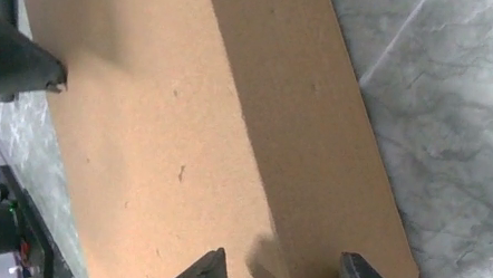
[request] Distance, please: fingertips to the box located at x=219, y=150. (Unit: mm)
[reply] 43 mm
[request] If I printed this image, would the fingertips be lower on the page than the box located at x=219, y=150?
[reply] yes
